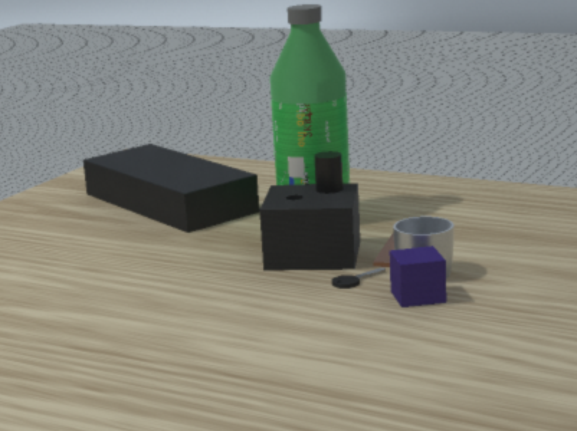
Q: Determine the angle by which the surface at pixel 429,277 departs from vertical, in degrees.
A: 0
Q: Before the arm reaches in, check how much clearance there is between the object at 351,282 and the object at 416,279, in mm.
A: 30
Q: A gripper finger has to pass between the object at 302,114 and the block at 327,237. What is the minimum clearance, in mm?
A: 32
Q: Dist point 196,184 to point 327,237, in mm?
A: 189
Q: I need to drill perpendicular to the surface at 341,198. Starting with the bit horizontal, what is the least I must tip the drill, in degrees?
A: 89
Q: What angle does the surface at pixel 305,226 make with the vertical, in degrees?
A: 0
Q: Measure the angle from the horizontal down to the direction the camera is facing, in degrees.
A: 17
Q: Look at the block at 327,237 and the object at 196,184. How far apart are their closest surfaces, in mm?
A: 83
